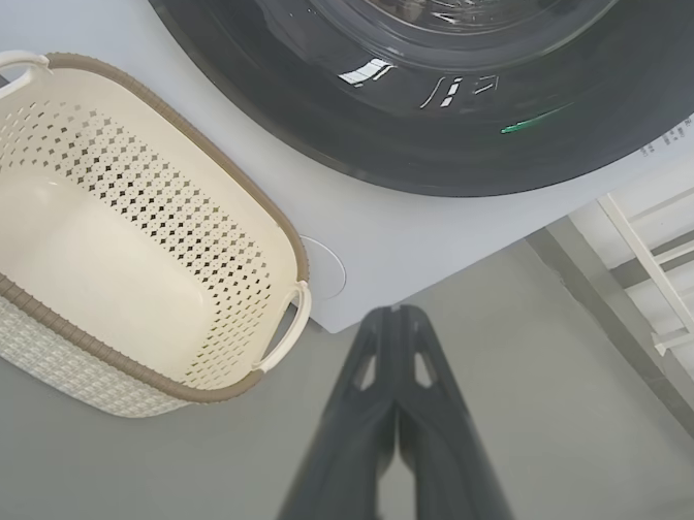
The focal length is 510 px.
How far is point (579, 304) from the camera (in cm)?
156.0
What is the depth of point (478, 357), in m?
0.925
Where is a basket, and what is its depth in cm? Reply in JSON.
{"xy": [104, 254], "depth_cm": 48.7}
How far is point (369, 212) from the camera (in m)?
0.499
